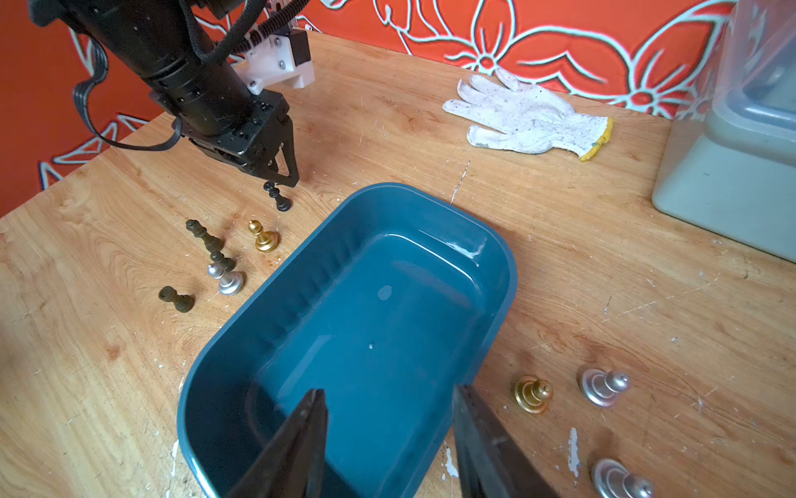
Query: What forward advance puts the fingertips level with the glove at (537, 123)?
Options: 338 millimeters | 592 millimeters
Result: 338 millimeters
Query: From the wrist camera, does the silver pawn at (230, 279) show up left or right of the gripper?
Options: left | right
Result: left
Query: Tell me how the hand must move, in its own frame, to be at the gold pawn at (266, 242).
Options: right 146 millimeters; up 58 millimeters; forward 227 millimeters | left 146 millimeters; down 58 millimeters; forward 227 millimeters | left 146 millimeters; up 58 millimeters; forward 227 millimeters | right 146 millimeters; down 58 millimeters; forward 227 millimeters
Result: left 146 millimeters; down 58 millimeters; forward 227 millimeters
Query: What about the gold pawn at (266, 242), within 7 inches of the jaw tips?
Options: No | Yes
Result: No
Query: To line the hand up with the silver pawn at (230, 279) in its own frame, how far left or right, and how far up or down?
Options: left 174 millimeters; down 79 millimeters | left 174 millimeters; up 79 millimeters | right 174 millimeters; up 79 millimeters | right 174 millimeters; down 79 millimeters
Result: left 174 millimeters; down 79 millimeters
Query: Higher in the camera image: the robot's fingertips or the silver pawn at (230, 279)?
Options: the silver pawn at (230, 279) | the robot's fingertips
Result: the silver pawn at (230, 279)
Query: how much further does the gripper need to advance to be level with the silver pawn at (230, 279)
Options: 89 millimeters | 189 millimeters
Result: 189 millimeters
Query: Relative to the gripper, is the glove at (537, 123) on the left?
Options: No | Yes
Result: No
